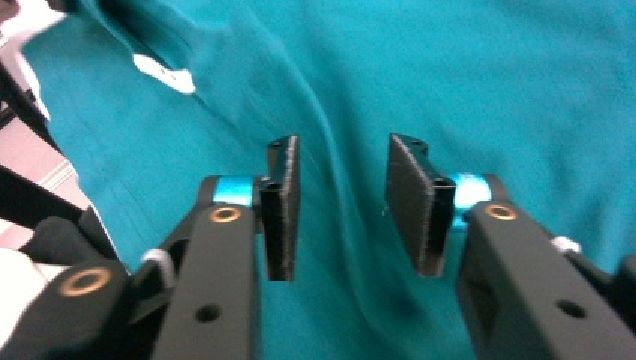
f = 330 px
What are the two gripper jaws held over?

The jaws are over the teal cloth.

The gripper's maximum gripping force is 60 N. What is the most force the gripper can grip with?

60 N

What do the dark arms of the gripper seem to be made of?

Plastic

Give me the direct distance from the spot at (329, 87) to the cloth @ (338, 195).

5.5 centimetres

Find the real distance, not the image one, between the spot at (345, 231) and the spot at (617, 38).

13.8 centimetres

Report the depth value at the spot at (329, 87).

16.0 centimetres

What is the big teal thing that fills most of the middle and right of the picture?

A piece of cloth

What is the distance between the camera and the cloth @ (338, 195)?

14.5 centimetres

